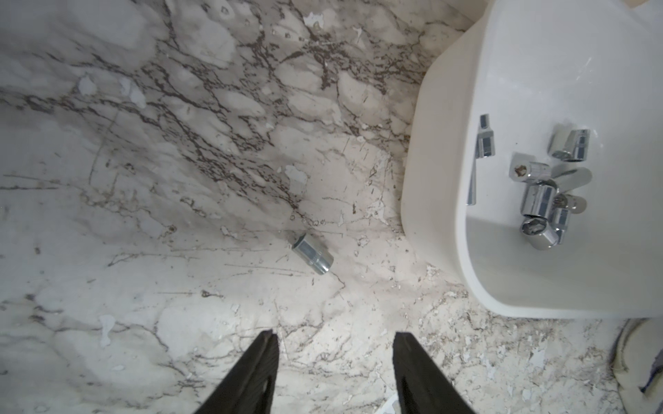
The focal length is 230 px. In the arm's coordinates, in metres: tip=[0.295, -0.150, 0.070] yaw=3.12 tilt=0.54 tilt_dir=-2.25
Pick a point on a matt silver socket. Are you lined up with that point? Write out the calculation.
Matt silver socket: at (311, 250)
Going straight down, the gripper lands at: (303, 289)
Error right in the image: about 0.003 m
Error up in the image: about 0.026 m
Image right, in the arm's axes = (cos(yaw), sin(yaw)) = (cos(3.12), sin(3.12)) = (-1.000, 0.022)
Image up, in the arm's axes = (-sin(yaw), cos(yaw)) = (-0.022, -1.000)
Move = error right * image right + error up * image up = 0.003 * (-1.000, 0.022) + 0.026 * (-0.022, -1.000) = (-0.004, -0.026) m
New position = tip + move = (0.295, -0.150) + (-0.004, -0.026) = (0.291, -0.176) m
Length of the move = sqrt((-0.004)^2 + (-0.026)^2) = 0.026 m
Lined up (within 0.02 m)? 0.026 >= 0.02, so no
